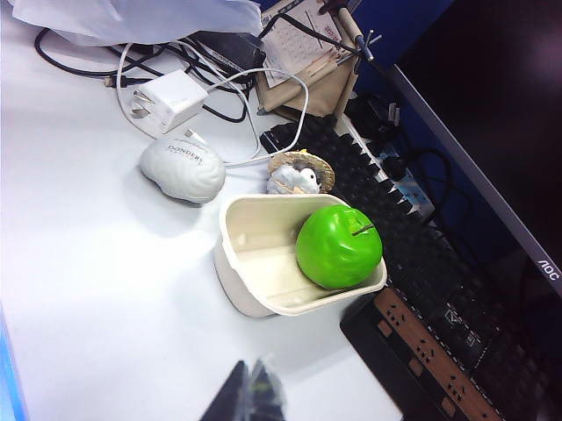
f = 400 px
Query: What's the actual width across the green apple? Tell me briefly.
Result: The breadth of the green apple is about 79 millimetres.
Query: The green apple is how far from the camera? Answer in a sentence.
Result: The distance from the camera to the green apple is 364 millimetres.
Query: What distance separates the green apple at <338, 240> from the white charger plug at <172, 96>? Answer in a sentence.
Result: The actual distance between the green apple at <338, 240> and the white charger plug at <172, 96> is close to 218 millimetres.
